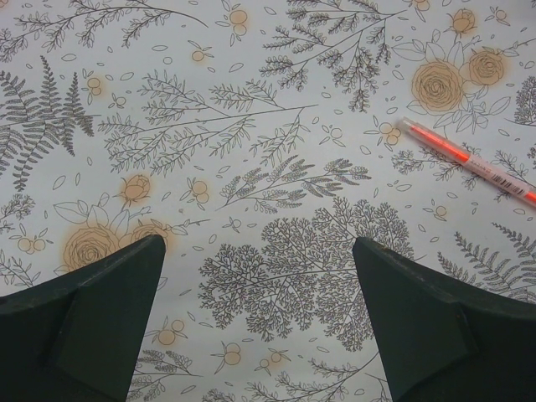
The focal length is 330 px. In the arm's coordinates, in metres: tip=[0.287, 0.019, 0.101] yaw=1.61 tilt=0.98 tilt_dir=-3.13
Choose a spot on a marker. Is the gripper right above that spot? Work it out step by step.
Marker: pixel (445, 146)
Going straight down, the gripper lands at: (255, 242)
Error right in the picture ≈ 0.136 m
Error up in the picture ≈ 0.068 m
Picture right, in the arm's axes = (cos(yaw), sin(yaw)) = (cos(1.61), sin(1.61)) = (-0.039, 0.999)
Picture up, in the arm's axes = (-sin(yaw), cos(yaw)) = (-0.999, -0.039)
Move = error right × picture right + error up × picture up = 0.136 × (-0.039, 0.999) + 0.068 × (-0.999, -0.039) = (-0.073, 0.133) m
New position = tip + move = (0.287, 0.019) + (-0.073, 0.133) = (0.214, 0.152) m
Length of the move = √((-0.073)² + 0.133²) = 0.152 m
Lined up (within 0.02 m)? 0.152 ≥ 0.02, so no
